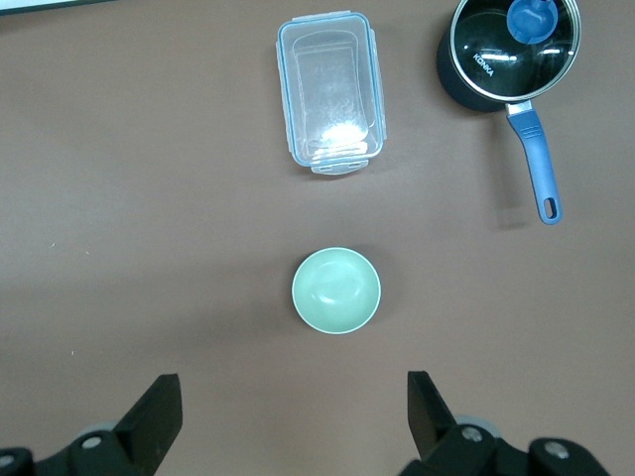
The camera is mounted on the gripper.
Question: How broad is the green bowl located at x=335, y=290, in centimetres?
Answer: 13.7 centimetres

